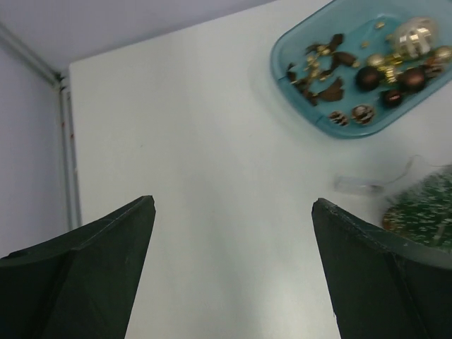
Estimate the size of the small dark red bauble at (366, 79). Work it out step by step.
Actual size: about 4.5 cm
Edge pixels: (359, 87), (377, 69)
Apparent size = sqrt((377 - 359)^2 + (87 - 69)^2) = 25 px
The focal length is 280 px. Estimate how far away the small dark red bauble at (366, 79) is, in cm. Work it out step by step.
Depth = focal length * actual size / apparent size = 280 * 4.5 / 25 = 50.4 cm
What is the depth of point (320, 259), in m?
0.465
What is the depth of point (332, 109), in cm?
53.7
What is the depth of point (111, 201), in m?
0.542
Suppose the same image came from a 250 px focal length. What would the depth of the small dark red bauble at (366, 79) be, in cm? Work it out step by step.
Depth = focal length * actual size / apparent size = 250 * 4.5 / 25 = 45.0 cm
